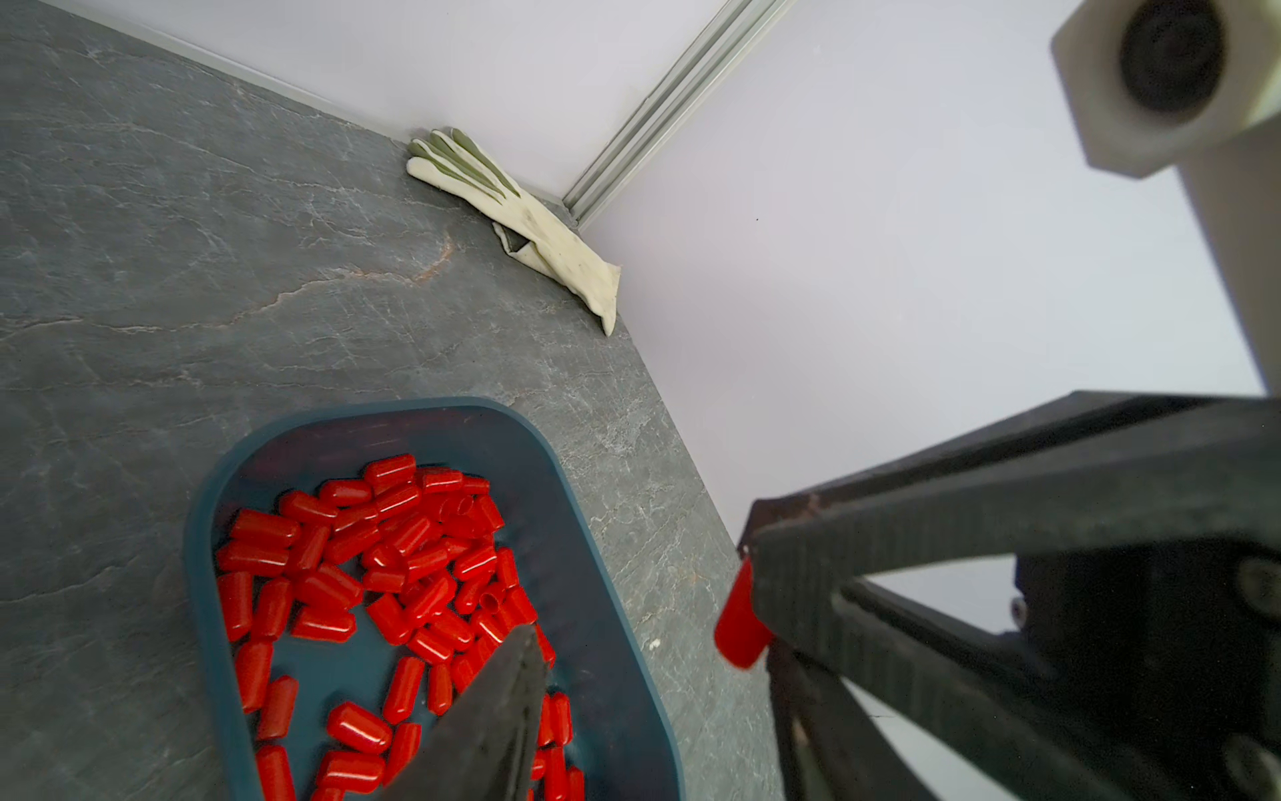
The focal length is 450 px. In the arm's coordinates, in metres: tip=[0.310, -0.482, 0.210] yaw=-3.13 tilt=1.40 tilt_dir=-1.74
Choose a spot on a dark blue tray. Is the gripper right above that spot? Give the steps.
Dark blue tray: at (469, 435)
Going straight down, the gripper lands at: (646, 649)
Error right in the image ≈ -0.008 m
Error up in the image ≈ 0.148 m
Image right, in the arm's axes = (cos(yaw), sin(yaw)) = (cos(-3.13), sin(-3.13)) = (-1.000, -0.012)
Image up, in the arm's axes = (-sin(yaw), cos(yaw)) = (0.012, -1.000)
Move = error right * image right + error up * image up = -0.008 * (-1.000, -0.012) + 0.148 * (0.012, -1.000) = (0.010, -0.148) m
Target = tip + move = (0.310, -0.482) + (0.010, -0.148) = (0.320, -0.630) m
Length of the move = sqrt(0.010^2 + (-0.148)^2) = 0.148 m
Lined up (within 0.02 m)? 0.148 >= 0.02, so no
